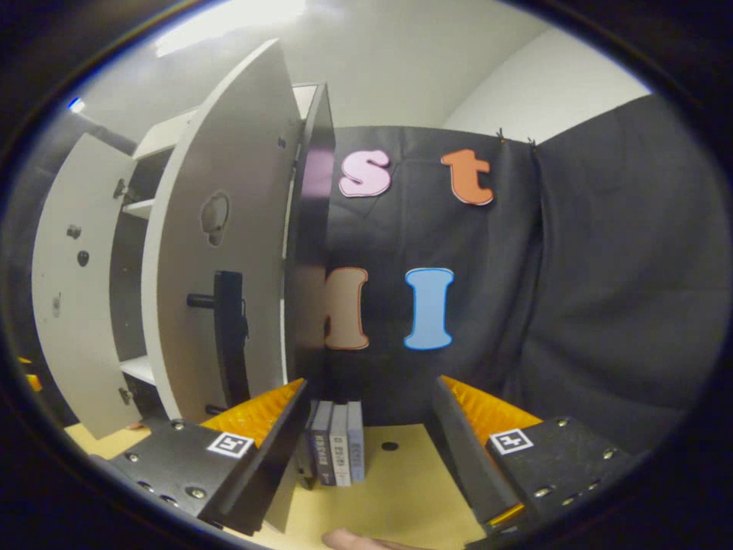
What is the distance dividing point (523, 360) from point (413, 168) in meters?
0.946

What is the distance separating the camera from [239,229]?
219 millimetres

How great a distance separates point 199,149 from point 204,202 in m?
0.049

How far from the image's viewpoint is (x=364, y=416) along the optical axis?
793 mm

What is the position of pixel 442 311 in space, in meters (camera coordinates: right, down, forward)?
(0.262, 0.141, 0.802)

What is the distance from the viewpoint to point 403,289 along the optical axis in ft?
2.663

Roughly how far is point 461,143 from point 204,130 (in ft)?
3.219

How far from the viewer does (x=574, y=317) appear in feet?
1.916

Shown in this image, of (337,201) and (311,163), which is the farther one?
(337,201)

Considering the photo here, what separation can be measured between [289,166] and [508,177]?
0.845m

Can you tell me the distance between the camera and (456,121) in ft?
4.931

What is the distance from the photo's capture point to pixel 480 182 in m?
0.800

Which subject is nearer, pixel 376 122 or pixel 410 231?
pixel 410 231

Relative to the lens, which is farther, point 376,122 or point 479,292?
point 376,122

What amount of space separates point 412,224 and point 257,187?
0.635 m

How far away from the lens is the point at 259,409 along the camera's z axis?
0.100m

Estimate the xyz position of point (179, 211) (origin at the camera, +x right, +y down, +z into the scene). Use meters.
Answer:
(-0.126, -0.049, 0.123)

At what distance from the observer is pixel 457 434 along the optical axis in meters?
0.084

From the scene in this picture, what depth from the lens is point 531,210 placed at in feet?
2.504

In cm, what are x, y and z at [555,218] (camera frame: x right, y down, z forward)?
(71.8, -24.9, 70.4)

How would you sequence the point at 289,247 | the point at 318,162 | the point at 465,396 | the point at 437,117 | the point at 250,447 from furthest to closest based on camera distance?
the point at 437,117
the point at 318,162
the point at 289,247
the point at 465,396
the point at 250,447

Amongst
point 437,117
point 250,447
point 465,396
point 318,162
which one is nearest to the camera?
point 250,447

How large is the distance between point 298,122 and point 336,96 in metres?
1.726
